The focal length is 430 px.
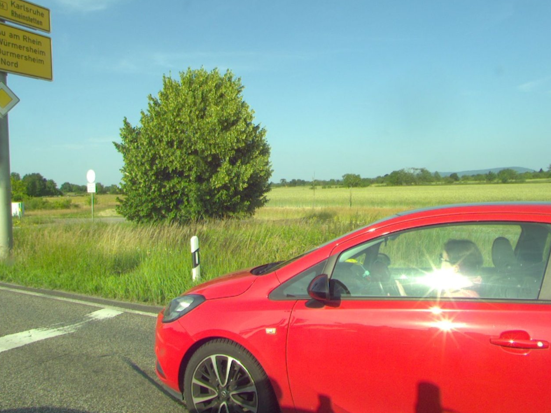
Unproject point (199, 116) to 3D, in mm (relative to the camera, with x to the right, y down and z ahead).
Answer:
(-3180, -3624, 17540)

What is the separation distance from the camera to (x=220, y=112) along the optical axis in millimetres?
17378

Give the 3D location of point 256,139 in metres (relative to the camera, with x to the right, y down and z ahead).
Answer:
(-0.92, -2.87, 19.06)

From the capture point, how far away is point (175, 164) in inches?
673

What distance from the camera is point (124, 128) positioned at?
57.5 feet

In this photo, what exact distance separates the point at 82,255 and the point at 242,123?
11.2 m

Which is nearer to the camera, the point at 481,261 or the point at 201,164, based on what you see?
the point at 481,261

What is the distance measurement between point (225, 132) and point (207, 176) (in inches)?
78.9

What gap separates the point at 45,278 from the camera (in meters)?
7.58

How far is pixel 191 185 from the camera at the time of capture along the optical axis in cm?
1773

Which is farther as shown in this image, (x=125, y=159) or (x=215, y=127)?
(x=125, y=159)

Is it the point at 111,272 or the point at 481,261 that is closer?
the point at 481,261

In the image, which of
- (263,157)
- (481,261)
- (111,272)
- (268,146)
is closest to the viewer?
(481,261)

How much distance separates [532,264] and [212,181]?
14624 millimetres

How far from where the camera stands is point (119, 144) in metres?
17.7

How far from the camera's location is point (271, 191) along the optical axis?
63.9 ft

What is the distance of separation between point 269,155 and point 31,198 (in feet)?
230

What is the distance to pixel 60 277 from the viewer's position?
763 centimetres

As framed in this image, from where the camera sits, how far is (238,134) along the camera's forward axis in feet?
58.7

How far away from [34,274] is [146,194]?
9611 millimetres

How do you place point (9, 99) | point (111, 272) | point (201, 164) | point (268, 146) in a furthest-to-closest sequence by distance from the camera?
point (268, 146) → point (201, 164) → point (9, 99) → point (111, 272)

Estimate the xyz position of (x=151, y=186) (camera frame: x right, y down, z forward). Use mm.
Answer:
(-5088, -789, 17098)

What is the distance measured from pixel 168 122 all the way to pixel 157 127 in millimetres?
516
